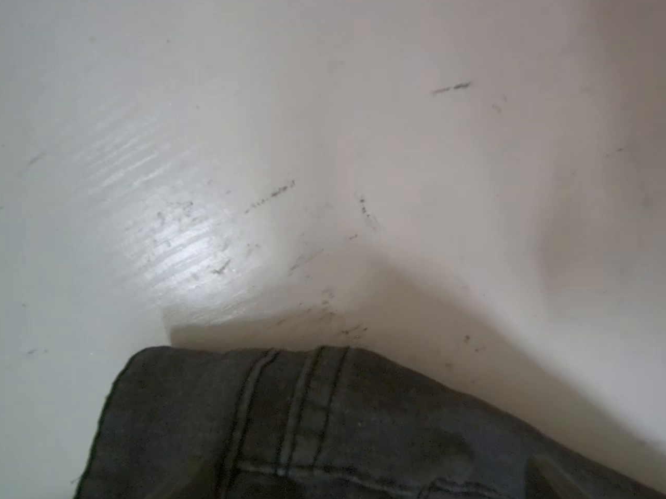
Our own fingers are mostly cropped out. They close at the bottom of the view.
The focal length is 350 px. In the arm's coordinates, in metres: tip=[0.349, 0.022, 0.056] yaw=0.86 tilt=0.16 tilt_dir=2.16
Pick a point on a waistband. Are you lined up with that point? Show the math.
Waistband: pixel (303, 400)
Where the gripper would land: (360, 374)
Offset right in the picture ≈ -0.020 m
Offset up in the picture ≈ 0.002 m
Picture right, in the arm's axes = (cos(yaw), sin(yaw)) = (cos(0.86), sin(0.86)) = (0.652, 0.758)
Picture up, in the arm's axes = (-sin(yaw), cos(yaw)) = (-0.758, 0.652)
Move = offset right × picture right + offset up × picture up = -0.020 × (0.652, 0.758) + 0.002 × (-0.758, 0.652) = (-0.015, -0.014) m
Goal = tip + move = (0.349, 0.022) + (-0.015, -0.014) = (0.334, 0.008) m
Distance to move = √((-0.015)² + (-0.014)²) = 0.021 m
Lined up (within 0.02 m)? 0.021 ≥ 0.02, so no
